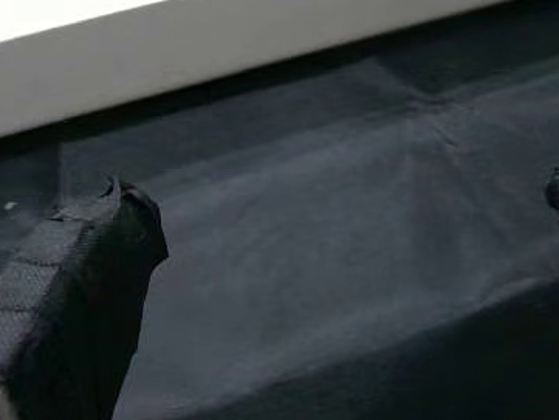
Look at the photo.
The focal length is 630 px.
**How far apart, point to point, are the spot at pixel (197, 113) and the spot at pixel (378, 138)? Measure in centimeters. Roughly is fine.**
6

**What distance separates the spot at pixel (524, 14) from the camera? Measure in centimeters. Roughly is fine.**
23

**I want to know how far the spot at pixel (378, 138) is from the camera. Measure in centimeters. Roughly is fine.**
20

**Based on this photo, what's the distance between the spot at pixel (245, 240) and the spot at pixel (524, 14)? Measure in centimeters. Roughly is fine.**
14

